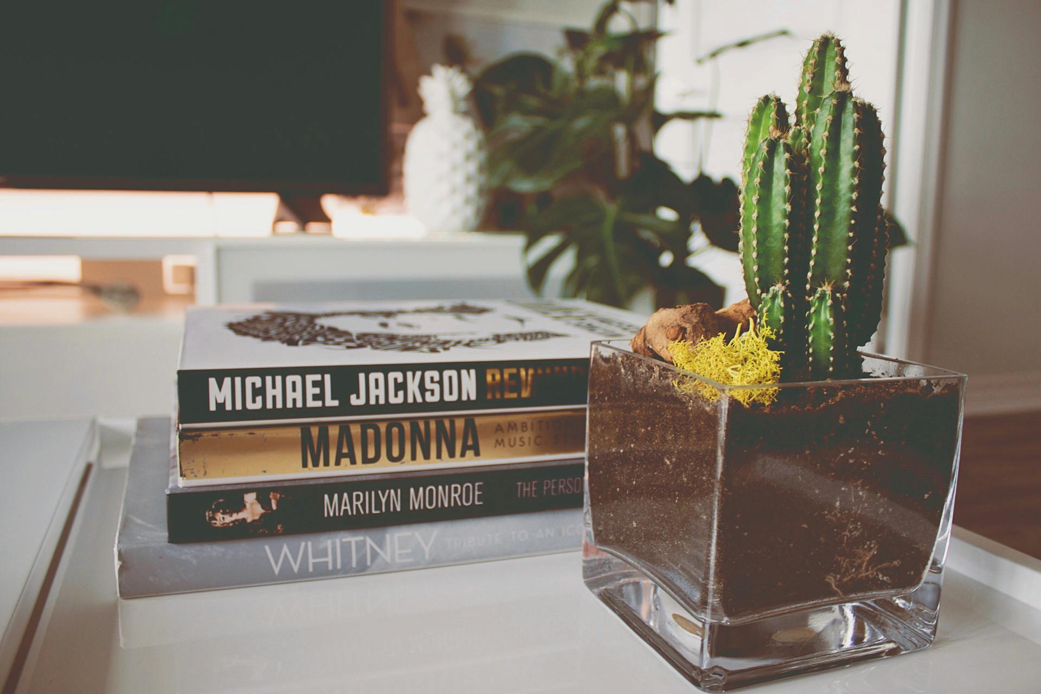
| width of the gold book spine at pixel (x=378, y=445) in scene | 2 centimetres |
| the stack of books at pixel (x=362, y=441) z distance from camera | 43 centimetres |
